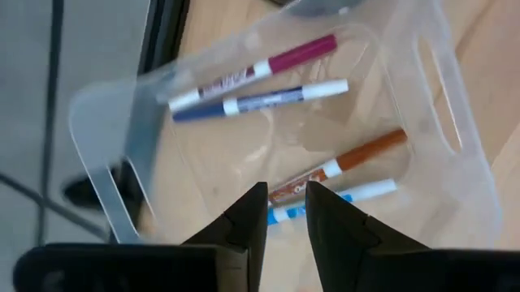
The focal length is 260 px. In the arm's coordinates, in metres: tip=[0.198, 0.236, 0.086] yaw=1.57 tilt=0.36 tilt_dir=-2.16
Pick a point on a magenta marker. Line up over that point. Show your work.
Magenta marker: pixel (268, 66)
Spot straight below the gripper: (314, 155)
Offset right in the picture ≈ -0.031 m
Offset up in the picture ≈ 0.065 m
Picture right, in the arm's axes = (cos(yaw), sin(yaw)) = (cos(1.57), sin(1.57)) = (0.001, 1.000)
Picture up, in the arm's axes = (-sin(yaw), cos(yaw)) = (-1.000, 0.001)
Move = offset right * picture right + offset up * picture up = -0.031 * (0.001, 1.000) + 0.065 * (-1.000, 0.001) = (-0.065, -0.031) m
Goal = tip + move = (0.198, 0.236) + (-0.065, -0.031) = (0.133, 0.205) m
Distance to move = sqrt((-0.065)^2 + (-0.031)^2) = 0.072 m
Lined up already (within 0.02 m)? 0.072 >= 0.02, so no
